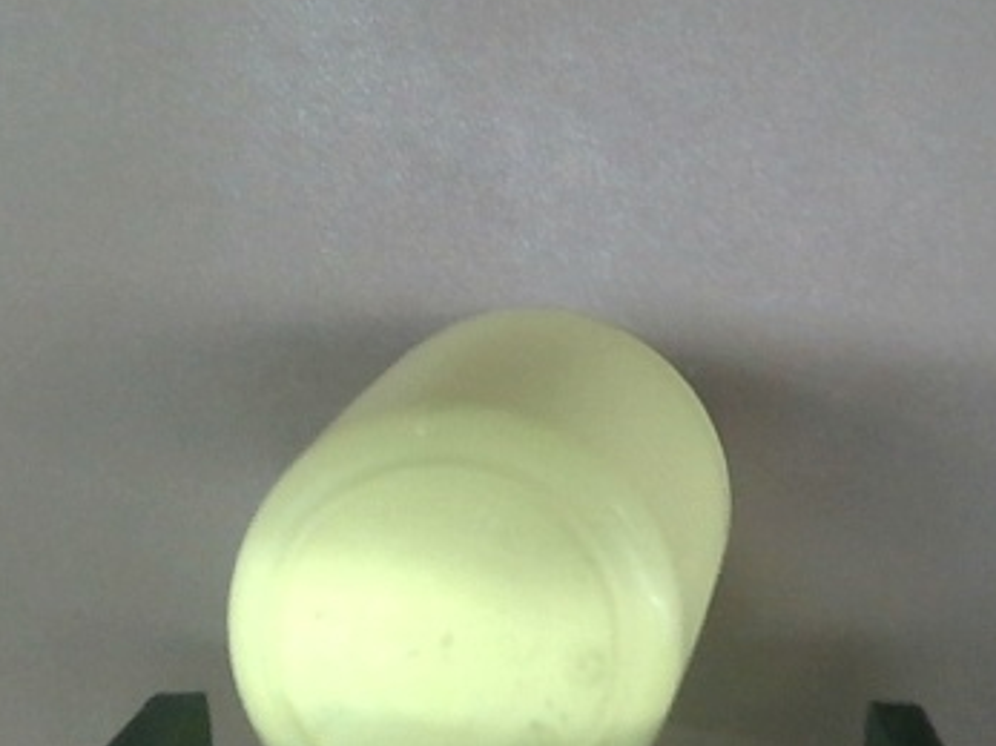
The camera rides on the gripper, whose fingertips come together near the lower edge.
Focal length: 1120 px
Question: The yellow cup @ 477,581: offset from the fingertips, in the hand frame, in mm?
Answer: 6 mm left, 34 mm up and 31 mm back

